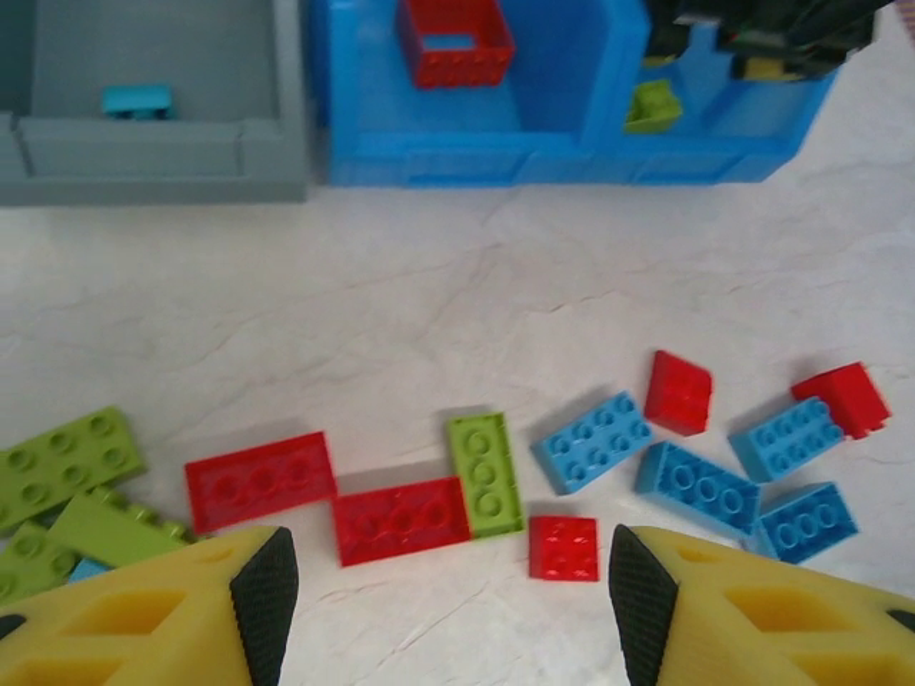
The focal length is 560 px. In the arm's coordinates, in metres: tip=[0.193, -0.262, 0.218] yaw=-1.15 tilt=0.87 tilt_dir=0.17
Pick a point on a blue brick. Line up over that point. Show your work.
Blue brick: pixel (608, 435)
Going straight down, the gripper lands at: (340, 562)
Offset right in the image ≈ 0.141 m
Offset up in the image ≈ 0.065 m
Image right, in the arm's axes = (cos(yaw), sin(yaw)) = (cos(-1.15), sin(-1.15)) = (0.408, -0.913)
Image up, in the arm's axes = (-sin(yaw), cos(yaw)) = (0.913, 0.408)
Move = offset right * image right + offset up * image up = 0.141 * (0.408, -0.913) + 0.065 * (0.913, 0.408) = (0.117, -0.102) m
Target = tip + move = (0.193, -0.262) + (0.117, -0.102) = (0.310, -0.364) m
Distance to move = sqrt(0.117^2 + (-0.102)^2) = 0.155 m
Lined up to begin with (within 0.02 m)? 0.155 >= 0.02, so no
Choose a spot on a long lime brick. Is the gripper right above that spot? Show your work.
Long lime brick: pixel (478, 439)
Going straight down, the gripper lands at: (340, 562)
Offset right in the image ≈ 0.071 m
Offset up in the image ≈ 0.063 m
Image right, in the arm's axes = (cos(yaw), sin(yaw)) = (cos(-1.15), sin(-1.15)) = (0.408, -0.913)
Image up, in the arm's axes = (-sin(yaw), cos(yaw)) = (0.913, 0.408)
Move = offset right * image right + offset up * image up = 0.071 * (0.408, -0.913) + 0.063 * (0.913, 0.408) = (0.086, -0.039) m
Target = tip + move = (0.193, -0.262) + (0.086, -0.039) = (0.279, -0.301) m
Distance to move = sqrt(0.086^2 + (-0.039)^2) = 0.094 m
Lined up (within 0.02 m)? 0.094 >= 0.02, so no
